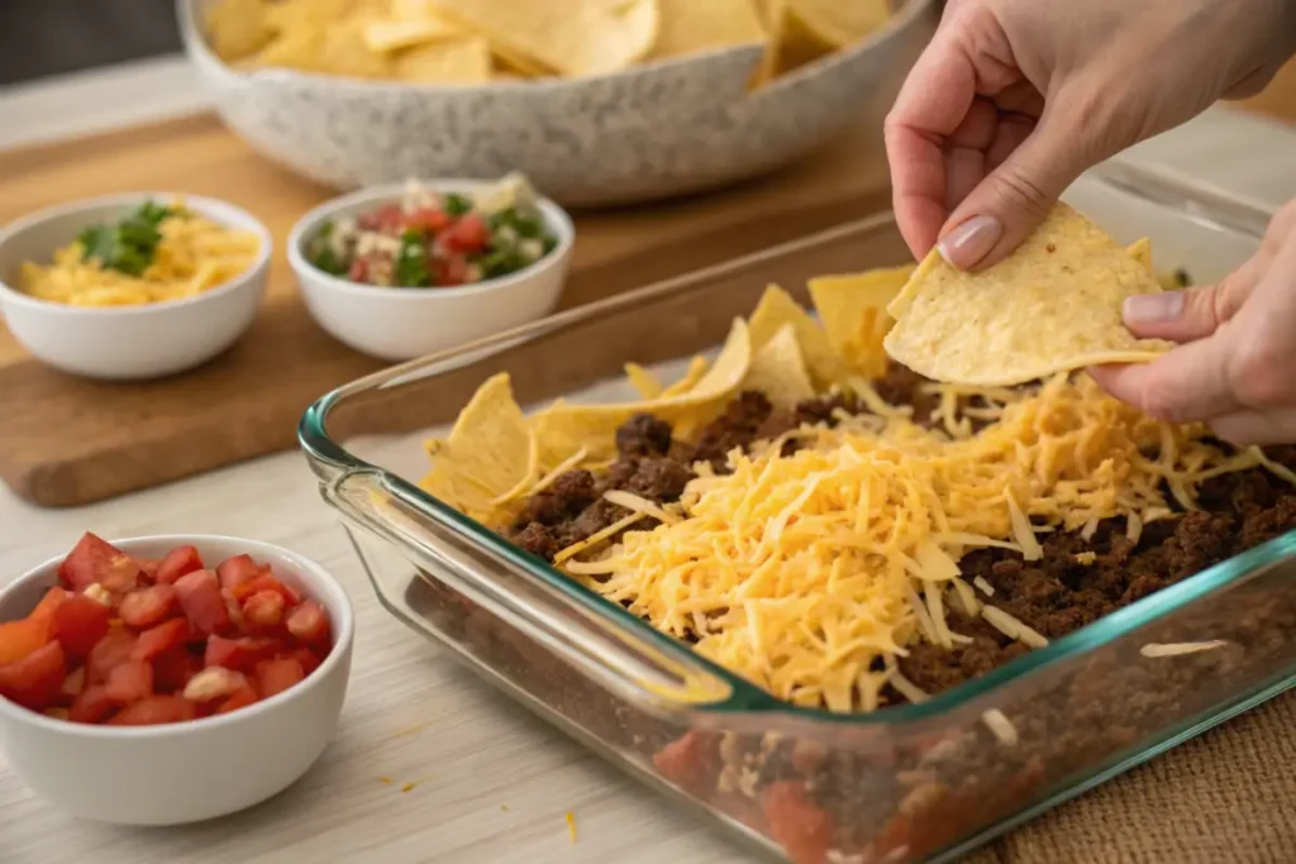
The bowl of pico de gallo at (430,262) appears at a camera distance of 92.8 centimetres.
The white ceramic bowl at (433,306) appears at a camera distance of 90.1 centimetres.
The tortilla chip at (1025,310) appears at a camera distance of 74.9 centimetres.
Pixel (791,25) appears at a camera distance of 104.0 centimetres.
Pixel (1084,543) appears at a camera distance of 74.1 centimetres.
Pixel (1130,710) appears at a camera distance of 67.6 centimetres.
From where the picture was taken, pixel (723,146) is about 100.5 centimetres away.
